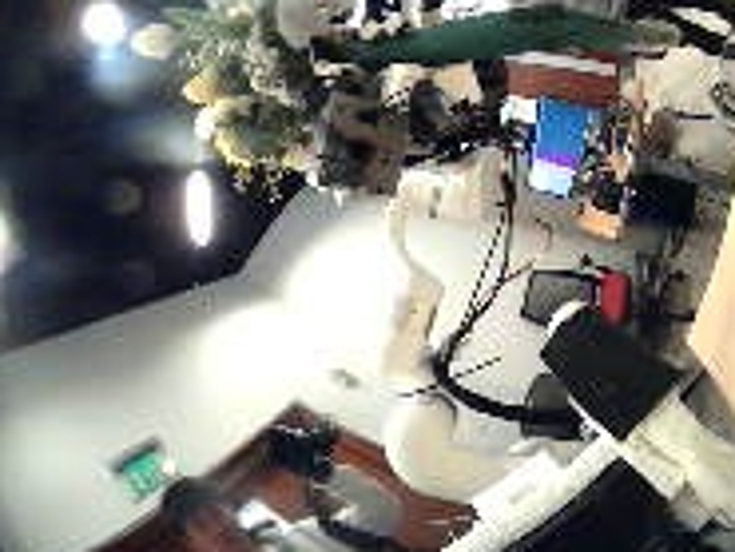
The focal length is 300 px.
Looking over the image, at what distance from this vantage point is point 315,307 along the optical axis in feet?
8.478

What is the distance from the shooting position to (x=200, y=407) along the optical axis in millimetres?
1739

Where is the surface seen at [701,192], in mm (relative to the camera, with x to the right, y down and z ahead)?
(2028, -400, 1062)

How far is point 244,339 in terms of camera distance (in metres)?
2.293

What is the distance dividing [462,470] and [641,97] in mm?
1428

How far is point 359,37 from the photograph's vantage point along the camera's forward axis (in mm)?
231

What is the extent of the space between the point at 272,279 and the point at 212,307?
1.988ft

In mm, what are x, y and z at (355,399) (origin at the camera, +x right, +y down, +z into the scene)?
(-93, 776, 1887)

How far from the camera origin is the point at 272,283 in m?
2.867

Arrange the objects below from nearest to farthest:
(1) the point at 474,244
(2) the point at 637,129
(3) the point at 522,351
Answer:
(2) the point at 637,129, (3) the point at 522,351, (1) the point at 474,244

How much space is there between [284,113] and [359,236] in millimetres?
2552

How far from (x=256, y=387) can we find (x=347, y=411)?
61.0 centimetres

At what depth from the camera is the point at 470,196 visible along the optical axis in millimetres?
433

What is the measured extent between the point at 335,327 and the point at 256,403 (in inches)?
33.14

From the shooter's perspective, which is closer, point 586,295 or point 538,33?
point 538,33

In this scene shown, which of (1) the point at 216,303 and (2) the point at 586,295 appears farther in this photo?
(1) the point at 216,303

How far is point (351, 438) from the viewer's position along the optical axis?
1.710 metres

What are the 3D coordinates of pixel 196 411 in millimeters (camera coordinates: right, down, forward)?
(-1061, 853, 1711)

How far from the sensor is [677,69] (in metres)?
1.159

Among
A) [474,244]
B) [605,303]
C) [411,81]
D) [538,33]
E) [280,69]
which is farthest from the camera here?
[474,244]

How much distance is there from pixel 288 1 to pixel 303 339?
2.270 meters

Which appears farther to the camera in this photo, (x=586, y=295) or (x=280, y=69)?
(x=586, y=295)

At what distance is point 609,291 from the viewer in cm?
153.3
